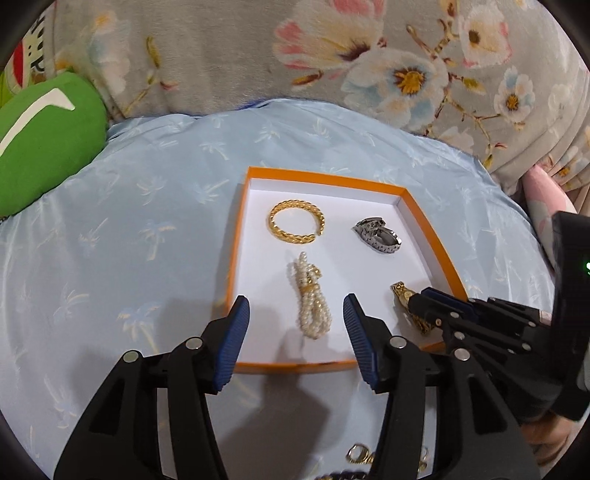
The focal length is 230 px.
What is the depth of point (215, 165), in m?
0.273
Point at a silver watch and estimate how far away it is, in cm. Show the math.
Position in the image: (377, 236)
Endpoints: (362, 219), (394, 252)
Apparent size = √((394 − 362)² + (252 − 219)²) = 46 px
Physical size ≈ 5.0 cm
Depth = focal length × physical size ÷ apparent size = 230 × 5.0 ÷ 46 = 25.0 cm
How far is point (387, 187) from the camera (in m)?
0.271
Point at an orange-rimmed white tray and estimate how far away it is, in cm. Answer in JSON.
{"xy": [324, 180], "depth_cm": 26.0}
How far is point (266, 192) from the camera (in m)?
0.259
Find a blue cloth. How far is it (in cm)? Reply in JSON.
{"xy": [111, 240], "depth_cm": 17.6}
